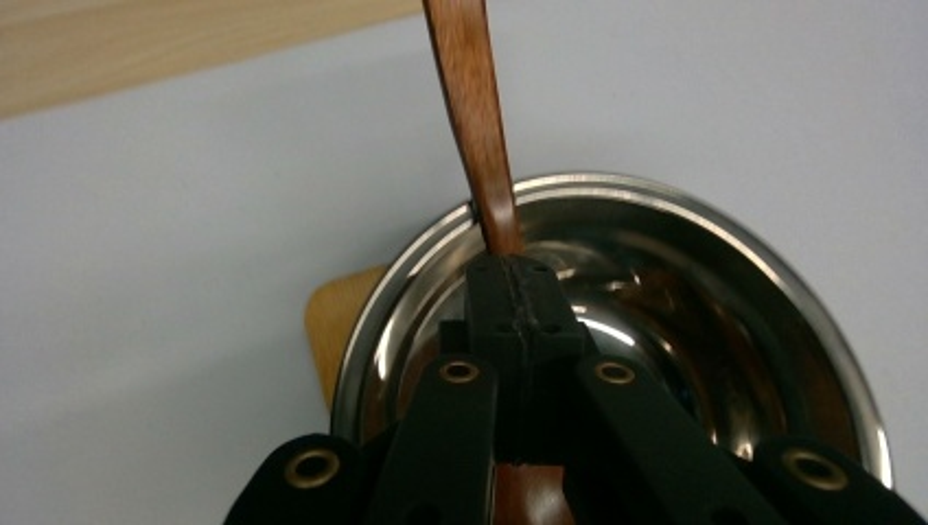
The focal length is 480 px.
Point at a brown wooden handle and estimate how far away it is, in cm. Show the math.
Pixel: (471, 86)
Endpoints: (453, 130), (500, 120)
Size in the image = sqrt((500 - 453)^2 + (130 - 120)^2) = 48 px
Physical size: about 1.0 cm
Distance from the camera = focal length * physical size / size in the image = 480 * 1.0 / 48 = 10.0 cm
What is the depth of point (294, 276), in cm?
17.3
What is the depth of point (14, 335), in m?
0.159
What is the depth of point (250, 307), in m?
0.168
